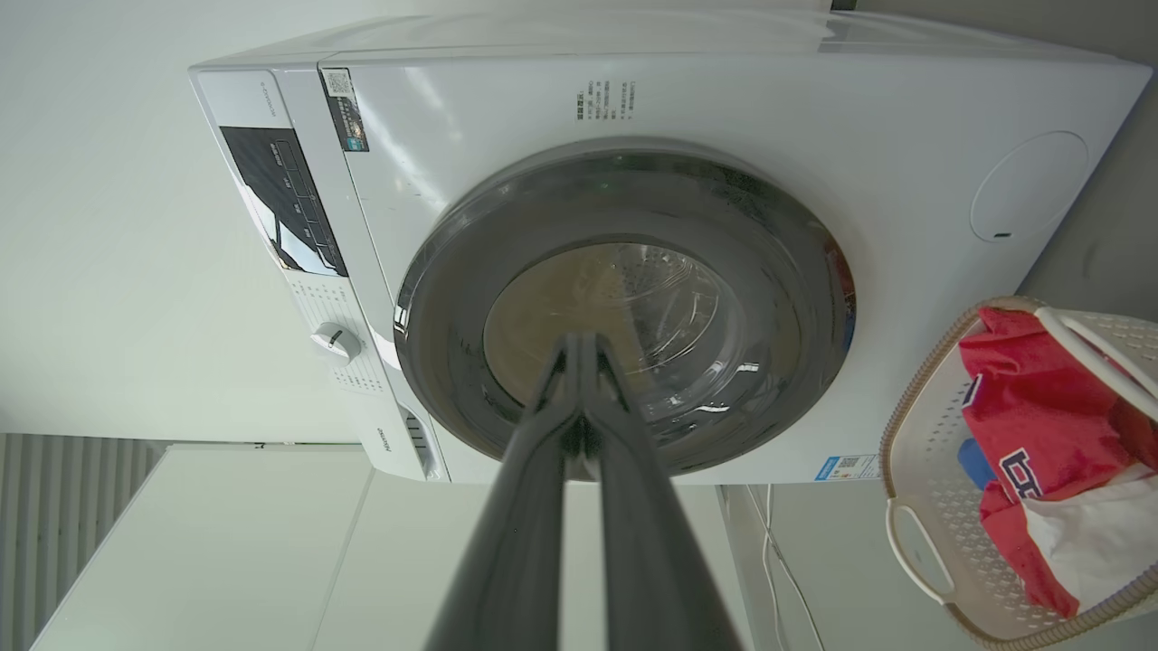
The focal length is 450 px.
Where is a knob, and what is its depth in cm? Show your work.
Position in the image: (339, 346)
Opposite edges: (319, 327), (351, 359)
Span in pixels = √((351 − 319)² + (359 − 327)²) = 45 px
Physical span ≈ 5.1 cm
Depth = focal length × physical span / span in pixels = 450 × 5.1 / 45 = 51.0 cm
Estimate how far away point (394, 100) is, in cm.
36.1
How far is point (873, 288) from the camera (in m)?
0.48
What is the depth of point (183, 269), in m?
1.15
